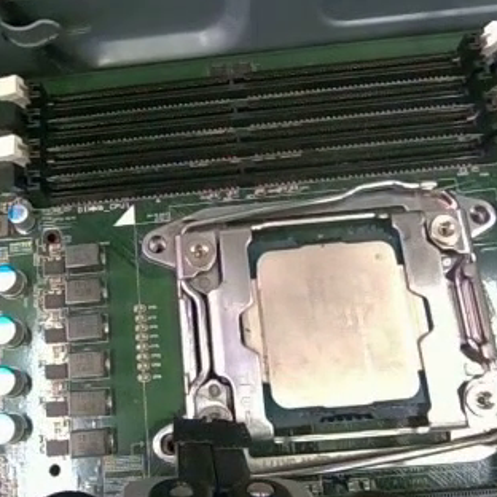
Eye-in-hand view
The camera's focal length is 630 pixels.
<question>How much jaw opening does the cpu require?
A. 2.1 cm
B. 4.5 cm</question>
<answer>B</answer>
